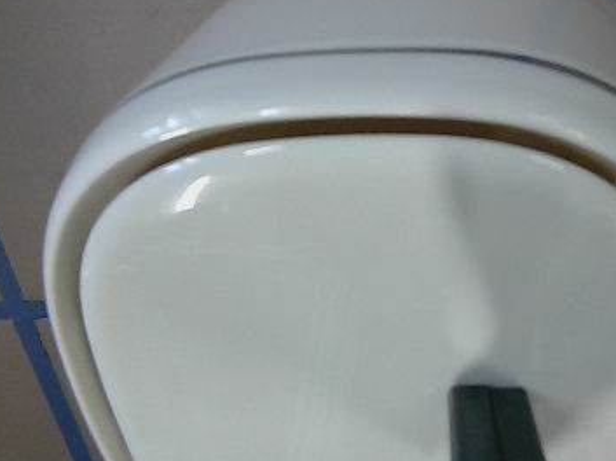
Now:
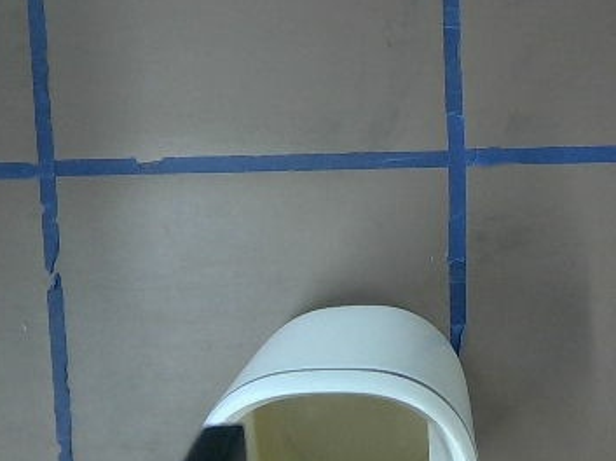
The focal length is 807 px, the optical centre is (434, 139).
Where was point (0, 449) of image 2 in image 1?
out of view
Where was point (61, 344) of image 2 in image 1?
out of view
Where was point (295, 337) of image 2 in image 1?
out of view
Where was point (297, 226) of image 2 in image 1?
out of view
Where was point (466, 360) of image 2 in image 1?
out of view
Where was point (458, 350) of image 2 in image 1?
out of view
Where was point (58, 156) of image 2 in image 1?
out of view
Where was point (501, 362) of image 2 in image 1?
out of view
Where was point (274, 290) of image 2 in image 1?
out of view
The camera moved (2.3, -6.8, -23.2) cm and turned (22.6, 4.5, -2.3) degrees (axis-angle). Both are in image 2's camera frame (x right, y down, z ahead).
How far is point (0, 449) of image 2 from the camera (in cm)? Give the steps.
Match in image 1: out of view, so can't triangulate
Depth by eye: about 49.7 cm
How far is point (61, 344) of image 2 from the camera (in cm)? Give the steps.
Match in image 1: out of view, so can't triangulate
Depth by eye: about 48.8 cm
